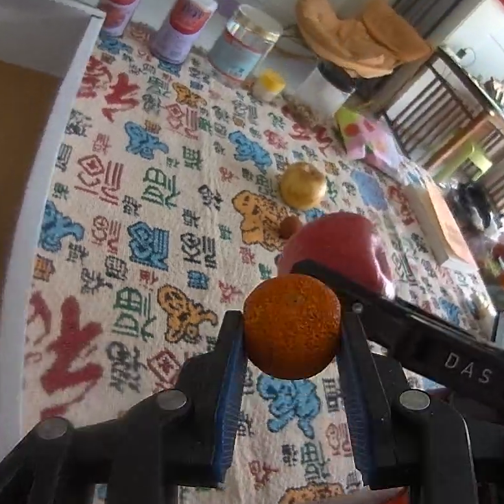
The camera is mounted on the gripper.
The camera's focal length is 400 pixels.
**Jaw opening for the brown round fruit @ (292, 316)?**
2.8 centimetres

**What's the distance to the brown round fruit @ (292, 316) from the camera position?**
11.2 centimetres

